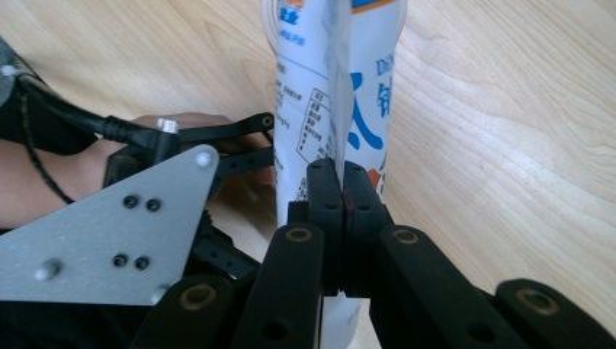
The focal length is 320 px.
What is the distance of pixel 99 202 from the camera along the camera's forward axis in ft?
0.38

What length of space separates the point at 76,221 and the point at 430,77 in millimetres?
252

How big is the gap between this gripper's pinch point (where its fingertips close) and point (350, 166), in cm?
1.3

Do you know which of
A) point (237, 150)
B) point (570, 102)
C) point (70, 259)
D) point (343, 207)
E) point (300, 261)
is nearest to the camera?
point (300, 261)

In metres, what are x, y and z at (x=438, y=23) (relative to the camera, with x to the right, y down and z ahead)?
(0.106, -0.122, 0.254)

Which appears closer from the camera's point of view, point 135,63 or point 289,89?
point 289,89

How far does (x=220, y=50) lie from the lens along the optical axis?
26.8cm

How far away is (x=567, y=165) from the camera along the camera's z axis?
25.0 centimetres

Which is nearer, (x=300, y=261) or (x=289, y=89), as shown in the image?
(x=300, y=261)

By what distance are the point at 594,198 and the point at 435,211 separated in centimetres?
12.5

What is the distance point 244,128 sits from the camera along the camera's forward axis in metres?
0.18

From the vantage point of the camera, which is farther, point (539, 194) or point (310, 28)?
point (539, 194)

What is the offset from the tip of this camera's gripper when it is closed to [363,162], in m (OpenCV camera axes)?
(0.016, -0.012, 0.025)

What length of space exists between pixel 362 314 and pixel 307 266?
23.2 cm

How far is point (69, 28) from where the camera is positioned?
0.28m

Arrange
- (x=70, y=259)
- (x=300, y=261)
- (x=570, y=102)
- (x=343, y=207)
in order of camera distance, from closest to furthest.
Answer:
(x=300, y=261)
(x=343, y=207)
(x=70, y=259)
(x=570, y=102)

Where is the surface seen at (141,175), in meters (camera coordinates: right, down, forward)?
(-0.064, 0.000, 0.121)

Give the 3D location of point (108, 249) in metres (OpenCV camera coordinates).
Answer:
(-0.075, 0.028, 0.118)

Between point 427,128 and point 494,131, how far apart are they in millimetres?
53

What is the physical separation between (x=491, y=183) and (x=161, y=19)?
0.31 m

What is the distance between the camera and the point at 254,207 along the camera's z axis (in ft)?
0.89

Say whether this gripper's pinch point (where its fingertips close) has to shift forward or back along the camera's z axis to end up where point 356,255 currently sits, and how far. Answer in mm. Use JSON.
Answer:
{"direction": "back", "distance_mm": 30}

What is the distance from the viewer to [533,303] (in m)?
0.06

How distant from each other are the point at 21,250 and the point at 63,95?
234 millimetres

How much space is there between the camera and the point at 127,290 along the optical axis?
122 millimetres

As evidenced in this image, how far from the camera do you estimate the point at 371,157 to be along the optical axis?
13.9 centimetres

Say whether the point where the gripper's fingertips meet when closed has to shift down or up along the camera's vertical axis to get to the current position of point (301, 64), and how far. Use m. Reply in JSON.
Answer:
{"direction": "up", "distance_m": 0.051}
